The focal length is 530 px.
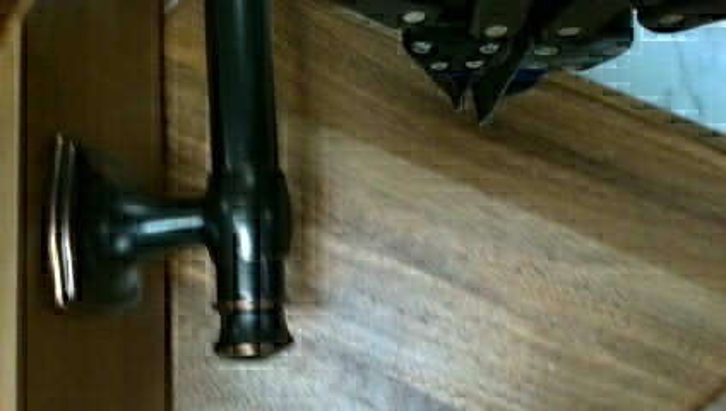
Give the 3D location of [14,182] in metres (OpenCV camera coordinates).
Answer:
(-0.092, -0.005, 0.137)

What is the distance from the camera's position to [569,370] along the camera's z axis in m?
0.222

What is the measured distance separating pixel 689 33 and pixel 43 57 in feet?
0.868

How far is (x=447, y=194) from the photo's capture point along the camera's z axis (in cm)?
23.3

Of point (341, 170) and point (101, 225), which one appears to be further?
point (341, 170)

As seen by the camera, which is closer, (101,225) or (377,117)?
(101,225)

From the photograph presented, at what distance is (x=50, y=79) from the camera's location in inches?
6.14

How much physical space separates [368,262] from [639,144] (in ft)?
0.430

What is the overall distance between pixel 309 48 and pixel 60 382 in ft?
0.543

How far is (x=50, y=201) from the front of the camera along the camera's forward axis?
0.481ft

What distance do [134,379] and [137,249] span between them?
0.198 ft

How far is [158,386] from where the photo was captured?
0.695 feet

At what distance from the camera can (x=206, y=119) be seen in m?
0.242

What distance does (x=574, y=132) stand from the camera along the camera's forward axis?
23.6 cm

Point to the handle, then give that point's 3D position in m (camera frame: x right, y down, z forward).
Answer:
[243, 172], at (-0.040, -0.009, 0.166)

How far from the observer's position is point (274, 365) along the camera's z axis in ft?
0.739

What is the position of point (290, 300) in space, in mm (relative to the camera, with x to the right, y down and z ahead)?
(-35, 44, 229)

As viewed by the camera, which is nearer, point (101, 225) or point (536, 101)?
point (101, 225)
